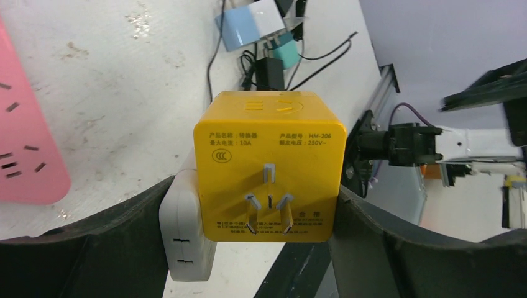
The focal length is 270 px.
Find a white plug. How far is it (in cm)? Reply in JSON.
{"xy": [189, 248], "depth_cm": 11.6}
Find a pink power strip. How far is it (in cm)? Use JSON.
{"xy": [35, 182], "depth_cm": 17.9}
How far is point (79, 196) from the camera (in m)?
0.224
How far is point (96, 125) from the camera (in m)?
0.233
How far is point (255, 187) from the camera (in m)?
0.110
